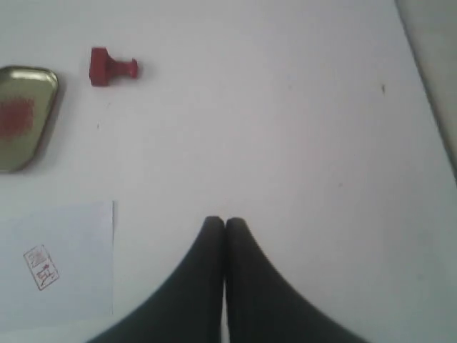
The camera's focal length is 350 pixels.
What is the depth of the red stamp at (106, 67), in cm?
43.0
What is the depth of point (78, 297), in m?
0.338
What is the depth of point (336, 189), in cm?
38.8
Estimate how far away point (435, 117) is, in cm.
43.9
